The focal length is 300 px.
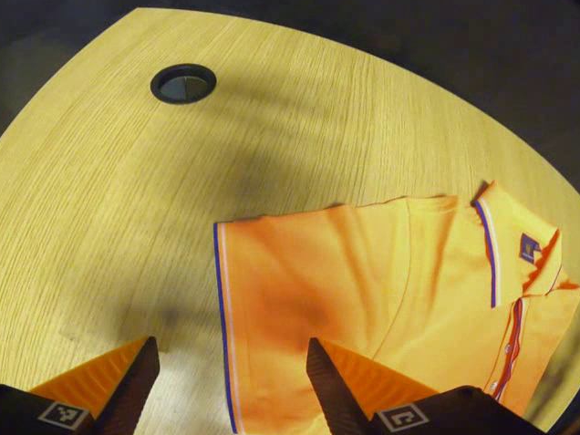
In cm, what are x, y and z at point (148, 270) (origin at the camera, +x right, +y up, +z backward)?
(-8.3, -3.6, -15.5)

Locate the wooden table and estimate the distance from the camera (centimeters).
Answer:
[80, 189], 16.0 centimeters

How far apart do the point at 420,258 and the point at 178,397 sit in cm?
19.1

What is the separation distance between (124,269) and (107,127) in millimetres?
125

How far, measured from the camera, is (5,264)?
126mm

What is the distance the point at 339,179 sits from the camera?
20.5 centimetres

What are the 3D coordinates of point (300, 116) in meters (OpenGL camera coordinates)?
(0.011, 0.090, -0.218)

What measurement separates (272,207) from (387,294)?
0.100 metres

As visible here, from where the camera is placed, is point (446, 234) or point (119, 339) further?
point (446, 234)

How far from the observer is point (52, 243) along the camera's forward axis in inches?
5.62

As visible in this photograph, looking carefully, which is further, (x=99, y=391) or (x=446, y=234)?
(x=446, y=234)

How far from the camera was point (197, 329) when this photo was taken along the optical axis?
0.494 feet

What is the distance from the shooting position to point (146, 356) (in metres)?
0.115

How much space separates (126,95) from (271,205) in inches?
6.29

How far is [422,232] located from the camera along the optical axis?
0.203 meters

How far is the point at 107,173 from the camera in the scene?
0.551 feet

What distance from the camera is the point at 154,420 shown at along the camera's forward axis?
0.402 ft

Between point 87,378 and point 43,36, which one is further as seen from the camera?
point 43,36

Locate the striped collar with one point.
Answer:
[504,239]
